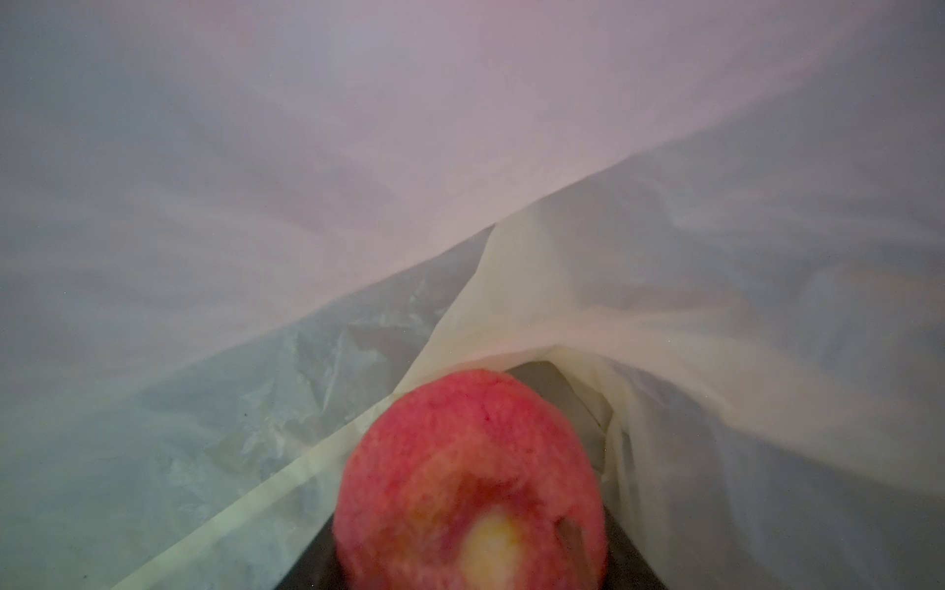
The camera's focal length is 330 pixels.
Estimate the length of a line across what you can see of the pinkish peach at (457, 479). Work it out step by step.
Real span ≈ 5.6 cm
Edge pixels: (342, 479), (596, 479)
Apparent span = 596 - 342 = 254 px
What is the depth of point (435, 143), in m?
0.186
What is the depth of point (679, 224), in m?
0.129
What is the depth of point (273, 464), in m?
0.134
